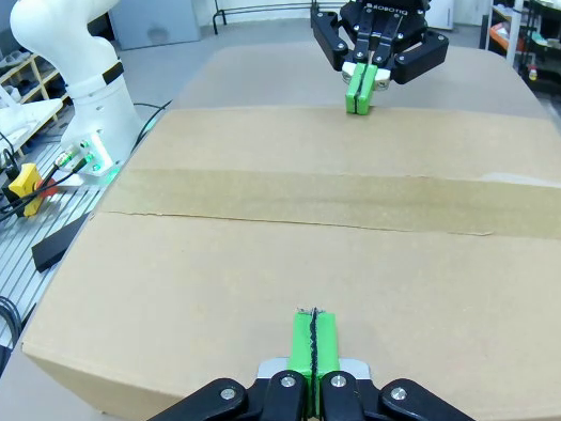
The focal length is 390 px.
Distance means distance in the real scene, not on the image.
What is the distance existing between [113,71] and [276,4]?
137.98 inches

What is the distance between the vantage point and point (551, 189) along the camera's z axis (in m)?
0.207

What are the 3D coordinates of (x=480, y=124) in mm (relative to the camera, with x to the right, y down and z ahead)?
(157, -70, 274)

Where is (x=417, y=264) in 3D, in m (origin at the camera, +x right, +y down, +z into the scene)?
(0.067, 0.026, 0.181)

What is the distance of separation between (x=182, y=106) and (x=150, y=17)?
3625 millimetres

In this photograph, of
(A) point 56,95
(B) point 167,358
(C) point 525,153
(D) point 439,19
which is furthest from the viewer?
(D) point 439,19

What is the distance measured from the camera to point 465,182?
221 millimetres

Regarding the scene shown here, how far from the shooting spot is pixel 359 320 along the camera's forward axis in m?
0.162

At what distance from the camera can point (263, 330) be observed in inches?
6.46

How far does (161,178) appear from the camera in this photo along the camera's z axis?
0.868 ft

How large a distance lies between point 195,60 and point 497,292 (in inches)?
133.55

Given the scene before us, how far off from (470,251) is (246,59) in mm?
625

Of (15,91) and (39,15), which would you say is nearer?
(39,15)

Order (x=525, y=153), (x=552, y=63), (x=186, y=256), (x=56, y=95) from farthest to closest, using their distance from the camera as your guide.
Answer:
(x=56, y=95), (x=552, y=63), (x=525, y=153), (x=186, y=256)

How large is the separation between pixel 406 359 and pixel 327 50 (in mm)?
263

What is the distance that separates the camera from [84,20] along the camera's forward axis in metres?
0.545

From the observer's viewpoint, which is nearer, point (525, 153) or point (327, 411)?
point (327, 411)

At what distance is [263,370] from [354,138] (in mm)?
199

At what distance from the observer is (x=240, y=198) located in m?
0.239

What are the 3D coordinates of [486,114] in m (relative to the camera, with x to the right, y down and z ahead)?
(0.171, -0.082, 0.285)

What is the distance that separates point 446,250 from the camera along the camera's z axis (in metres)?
0.184

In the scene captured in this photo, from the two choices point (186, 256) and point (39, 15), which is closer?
point (186, 256)

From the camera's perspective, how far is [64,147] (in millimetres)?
716
